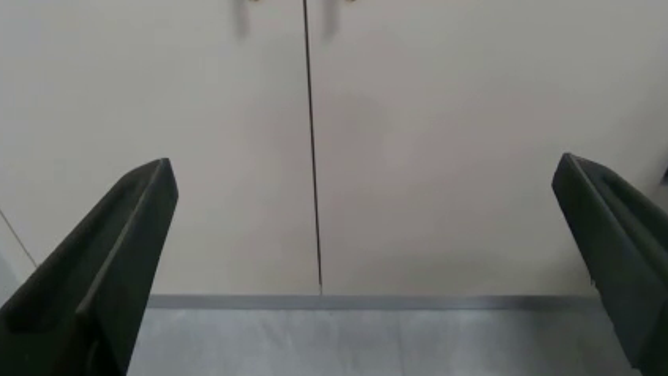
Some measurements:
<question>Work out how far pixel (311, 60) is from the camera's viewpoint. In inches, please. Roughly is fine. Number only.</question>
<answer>18</answer>
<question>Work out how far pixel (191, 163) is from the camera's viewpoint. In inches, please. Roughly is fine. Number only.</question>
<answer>21</answer>
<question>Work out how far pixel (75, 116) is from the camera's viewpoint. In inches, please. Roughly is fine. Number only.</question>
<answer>20</answer>
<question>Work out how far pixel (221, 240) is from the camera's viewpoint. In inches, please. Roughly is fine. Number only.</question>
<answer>24</answer>
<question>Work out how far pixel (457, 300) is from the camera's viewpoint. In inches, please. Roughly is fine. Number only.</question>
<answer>31</answer>
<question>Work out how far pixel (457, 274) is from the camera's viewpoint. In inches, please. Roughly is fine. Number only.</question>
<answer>26</answer>
